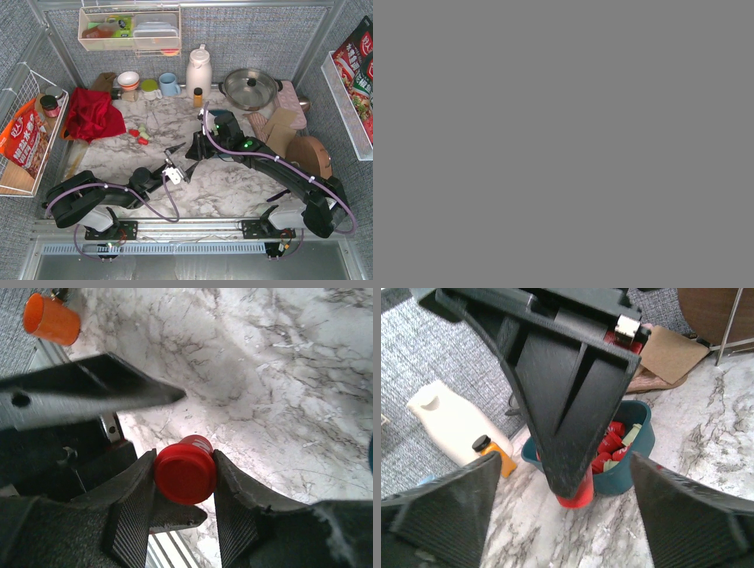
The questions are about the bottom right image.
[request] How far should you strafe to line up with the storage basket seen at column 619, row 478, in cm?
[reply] right 7.6 centimeters
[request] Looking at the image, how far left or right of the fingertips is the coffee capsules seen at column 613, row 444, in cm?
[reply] right 8.5 centimeters
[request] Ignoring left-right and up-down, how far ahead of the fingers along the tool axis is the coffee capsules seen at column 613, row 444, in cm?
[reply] approximately 14.8 centimeters
